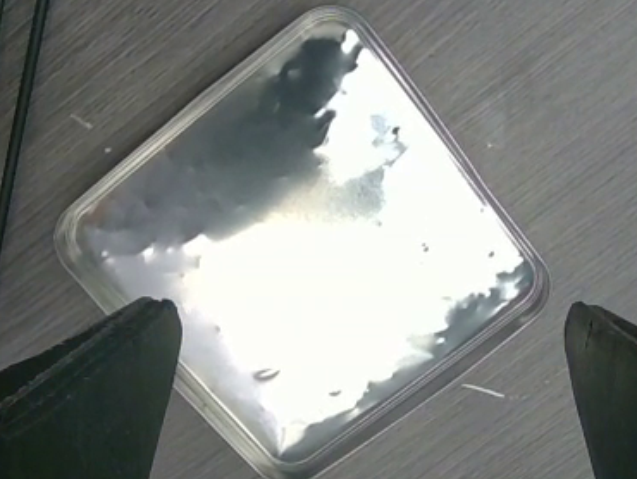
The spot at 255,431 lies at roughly 14 in from the camera.
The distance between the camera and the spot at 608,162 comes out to 13 in.
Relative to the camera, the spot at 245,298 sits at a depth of 14 in.
